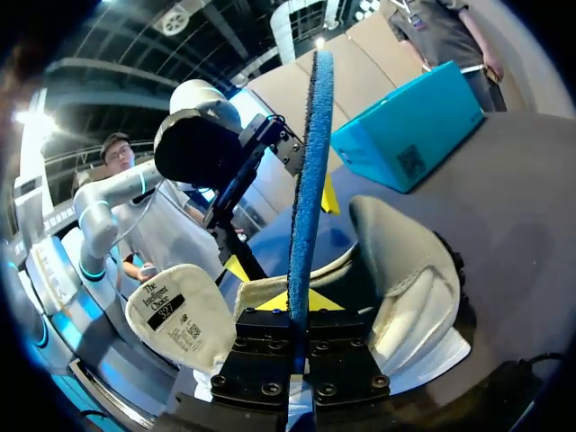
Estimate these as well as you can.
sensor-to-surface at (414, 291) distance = 7.1 cm
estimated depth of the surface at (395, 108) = 22.5 cm
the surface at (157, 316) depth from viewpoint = 8.7 cm
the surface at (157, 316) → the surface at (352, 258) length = 13.3 cm
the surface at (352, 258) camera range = 10.5 cm
